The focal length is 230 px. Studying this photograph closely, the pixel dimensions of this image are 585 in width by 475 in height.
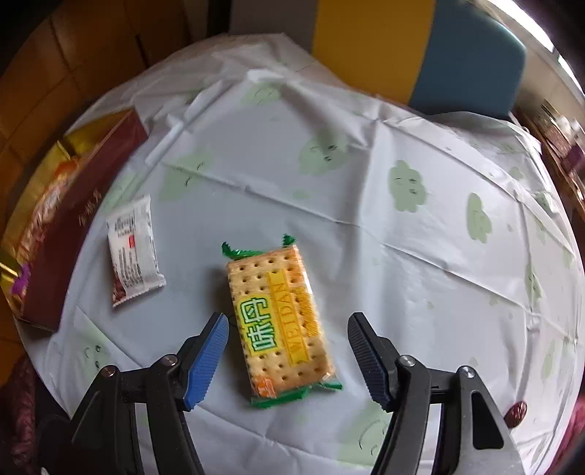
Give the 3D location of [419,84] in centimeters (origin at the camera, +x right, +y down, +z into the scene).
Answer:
(43.8, -56.2, 48.2)

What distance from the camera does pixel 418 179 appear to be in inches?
7.66

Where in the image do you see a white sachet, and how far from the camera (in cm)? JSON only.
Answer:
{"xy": [134, 248], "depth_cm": 14.9}

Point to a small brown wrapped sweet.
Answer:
(516, 409)

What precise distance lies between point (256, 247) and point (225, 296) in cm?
4.2

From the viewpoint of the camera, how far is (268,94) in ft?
0.796

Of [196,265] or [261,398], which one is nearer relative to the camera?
[261,398]

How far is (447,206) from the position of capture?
0.601 feet

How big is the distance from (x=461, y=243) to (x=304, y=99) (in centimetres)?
24.1

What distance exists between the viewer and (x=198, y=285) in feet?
0.501

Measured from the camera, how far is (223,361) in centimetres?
13.3

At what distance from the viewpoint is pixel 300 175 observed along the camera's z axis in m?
0.190

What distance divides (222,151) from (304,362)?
200 millimetres

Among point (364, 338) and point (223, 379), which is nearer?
point (364, 338)

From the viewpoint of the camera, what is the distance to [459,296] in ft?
0.491

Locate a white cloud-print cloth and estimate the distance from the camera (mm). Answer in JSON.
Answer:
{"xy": [366, 164], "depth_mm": 193}

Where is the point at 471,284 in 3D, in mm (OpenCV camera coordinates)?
(167, 26, 153)

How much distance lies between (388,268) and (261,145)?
0.164m

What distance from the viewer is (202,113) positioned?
8.86 inches

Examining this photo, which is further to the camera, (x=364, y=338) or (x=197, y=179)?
(x=197, y=179)
